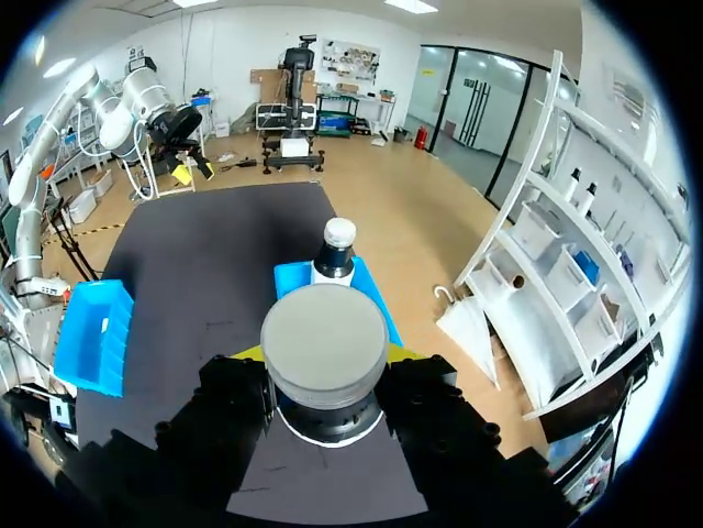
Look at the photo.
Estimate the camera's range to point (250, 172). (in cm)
234.1 centimetres
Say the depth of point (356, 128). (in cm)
375.9 centimetres
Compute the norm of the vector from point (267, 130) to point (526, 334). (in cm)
392.1 centimetres
